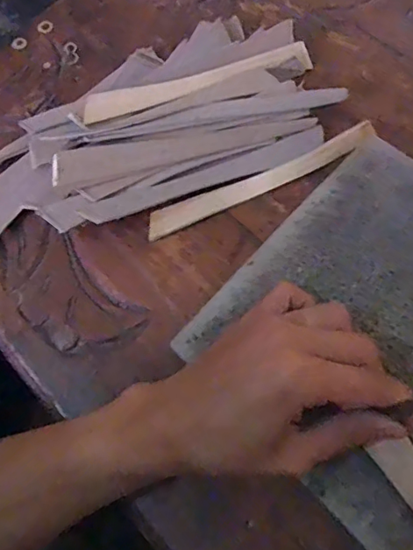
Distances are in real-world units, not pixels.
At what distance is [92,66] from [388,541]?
0.392 metres

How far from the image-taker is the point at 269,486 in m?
0.327

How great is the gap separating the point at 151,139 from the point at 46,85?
11.8cm

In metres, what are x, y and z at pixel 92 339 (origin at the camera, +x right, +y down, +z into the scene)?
(-0.077, 0.041, 0.364)

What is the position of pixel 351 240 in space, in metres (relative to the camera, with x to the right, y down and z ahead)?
(0.098, -0.025, 0.360)

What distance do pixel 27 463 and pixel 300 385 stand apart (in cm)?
15.5

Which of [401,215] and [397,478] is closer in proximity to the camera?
[397,478]

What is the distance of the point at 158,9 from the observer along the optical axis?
44.2cm

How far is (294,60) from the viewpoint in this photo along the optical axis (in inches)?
15.76

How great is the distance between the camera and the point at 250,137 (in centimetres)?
38.4

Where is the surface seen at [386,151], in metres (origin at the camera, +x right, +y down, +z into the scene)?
(0.129, -0.091, 0.374)

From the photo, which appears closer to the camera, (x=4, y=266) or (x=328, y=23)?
(x=4, y=266)

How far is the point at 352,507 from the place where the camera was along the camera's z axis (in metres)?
0.311

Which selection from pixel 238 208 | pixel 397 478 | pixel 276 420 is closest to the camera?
pixel 276 420

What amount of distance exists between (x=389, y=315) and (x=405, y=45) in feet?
0.792

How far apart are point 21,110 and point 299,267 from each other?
256mm

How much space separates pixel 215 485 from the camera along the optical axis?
33.0 cm

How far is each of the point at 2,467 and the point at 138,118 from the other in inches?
9.55

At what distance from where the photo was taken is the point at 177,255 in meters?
0.373

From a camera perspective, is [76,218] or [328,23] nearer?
[76,218]

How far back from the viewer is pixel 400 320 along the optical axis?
342 millimetres

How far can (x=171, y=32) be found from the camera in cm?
43.8

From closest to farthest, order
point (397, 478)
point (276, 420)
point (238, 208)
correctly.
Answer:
point (276, 420)
point (397, 478)
point (238, 208)
